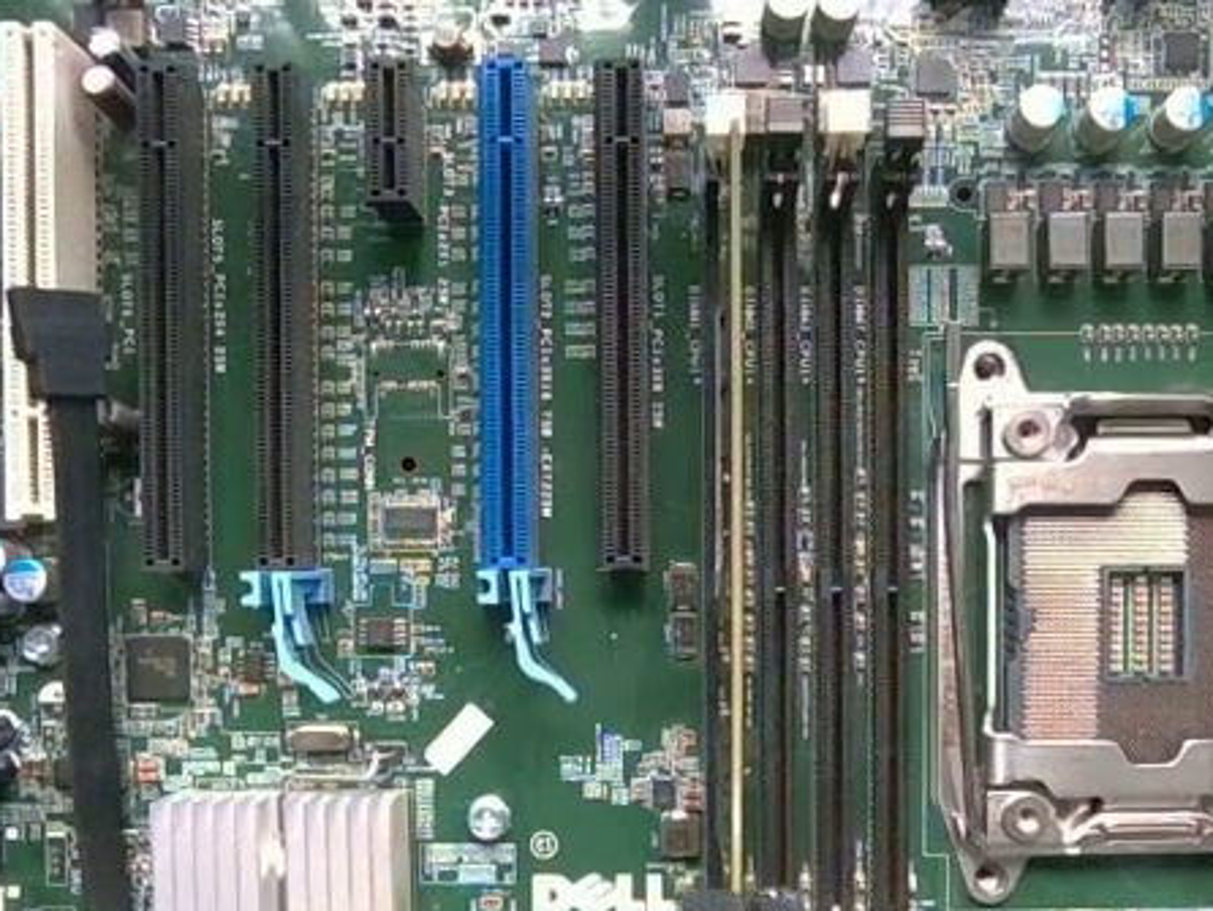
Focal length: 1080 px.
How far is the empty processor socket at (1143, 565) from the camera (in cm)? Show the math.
Real size ≈ 8.4 cm
Endpoints: (1142, 396), (1146, 853)
Apparent size = √((1146 − 1142)² + (853 − 396)²) = 457 px
Distance = focal length × real size ÷ apparent size = 1080 × 8.4 ÷ 457 = 19.9 cm
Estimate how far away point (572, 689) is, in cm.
19.9
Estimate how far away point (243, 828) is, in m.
0.189
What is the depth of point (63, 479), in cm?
18.0
